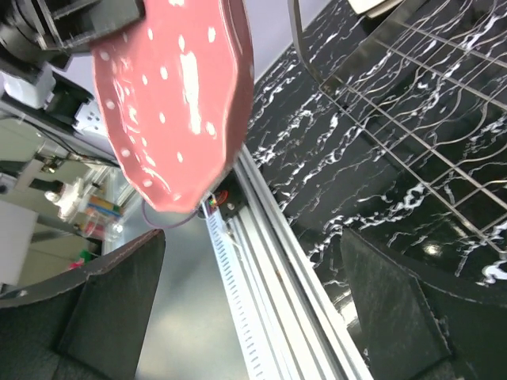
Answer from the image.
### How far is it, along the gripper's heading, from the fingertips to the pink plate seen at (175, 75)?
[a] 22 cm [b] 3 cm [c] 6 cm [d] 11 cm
[d] 11 cm

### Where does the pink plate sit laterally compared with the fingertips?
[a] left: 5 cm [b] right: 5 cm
[a] left: 5 cm

